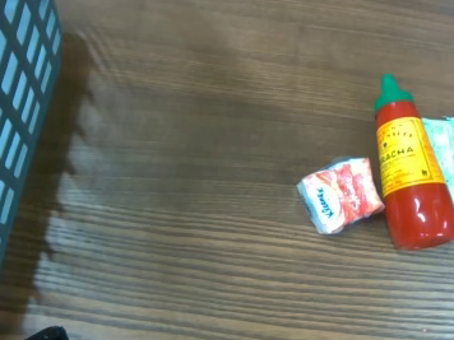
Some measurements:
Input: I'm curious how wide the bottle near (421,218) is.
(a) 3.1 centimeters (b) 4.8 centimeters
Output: b
